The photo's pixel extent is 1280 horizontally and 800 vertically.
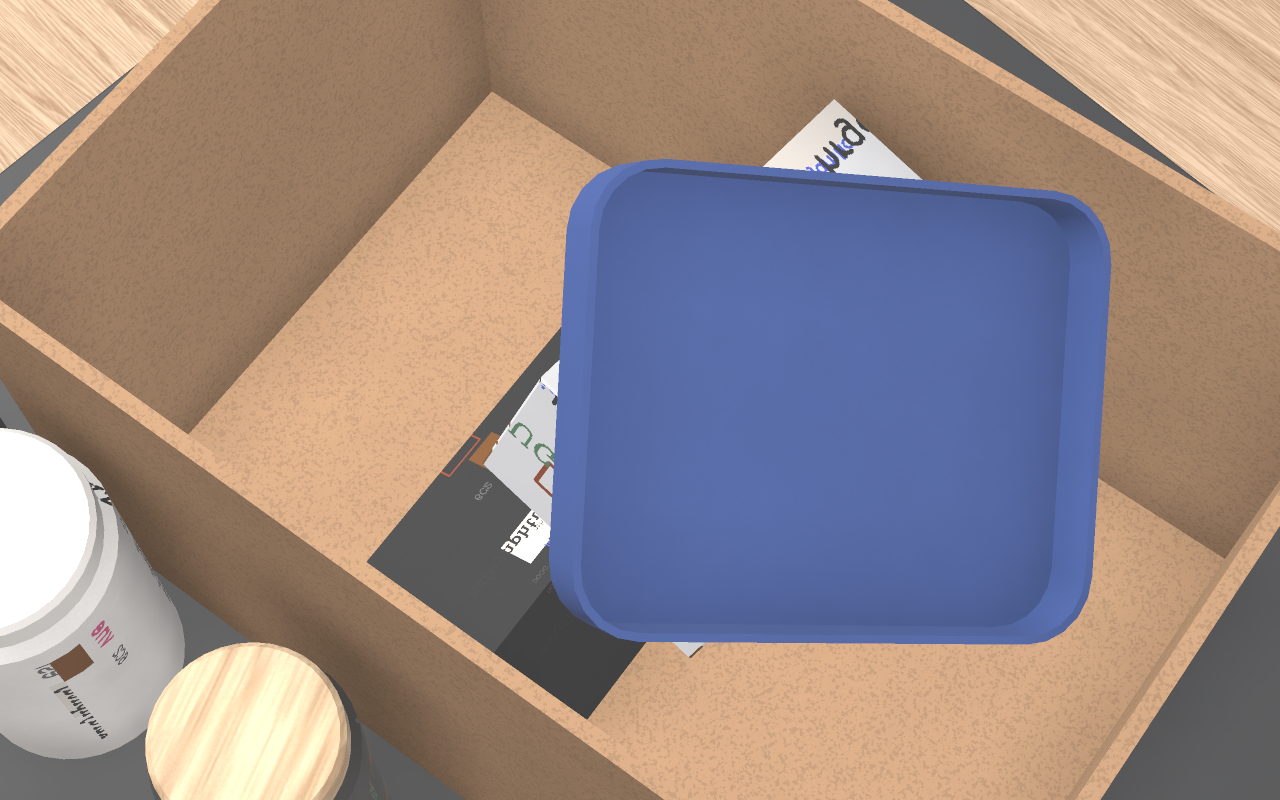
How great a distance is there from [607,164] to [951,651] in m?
0.26

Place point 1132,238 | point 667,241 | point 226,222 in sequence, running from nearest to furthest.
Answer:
1. point 667,241
2. point 1132,238
3. point 226,222

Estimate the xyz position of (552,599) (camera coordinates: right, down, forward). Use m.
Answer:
(-0.031, 0.071, 0.784)

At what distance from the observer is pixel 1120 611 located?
34.36 inches

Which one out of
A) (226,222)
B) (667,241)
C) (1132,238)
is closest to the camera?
(667,241)

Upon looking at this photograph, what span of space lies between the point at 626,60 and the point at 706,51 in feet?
0.18

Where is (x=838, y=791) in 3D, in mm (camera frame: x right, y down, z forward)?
(76, 149, 844)

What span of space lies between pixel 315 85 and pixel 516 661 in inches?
8.95

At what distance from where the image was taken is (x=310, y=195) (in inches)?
34.44

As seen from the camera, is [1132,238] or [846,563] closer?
[846,563]

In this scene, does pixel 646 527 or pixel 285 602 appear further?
pixel 285 602

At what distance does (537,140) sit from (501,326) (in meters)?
0.09

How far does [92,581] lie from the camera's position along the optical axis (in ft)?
2.44

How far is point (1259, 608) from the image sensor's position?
87.6 centimetres

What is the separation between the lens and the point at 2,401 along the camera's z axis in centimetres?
91.4

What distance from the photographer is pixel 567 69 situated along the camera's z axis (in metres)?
0.91

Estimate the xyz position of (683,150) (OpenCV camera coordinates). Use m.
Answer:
(0.018, -0.101, 0.899)

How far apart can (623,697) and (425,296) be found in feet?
0.63

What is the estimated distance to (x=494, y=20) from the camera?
0.91 m

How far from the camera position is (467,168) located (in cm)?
95.5

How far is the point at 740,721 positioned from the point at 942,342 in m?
0.22

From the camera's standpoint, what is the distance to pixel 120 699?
0.81m
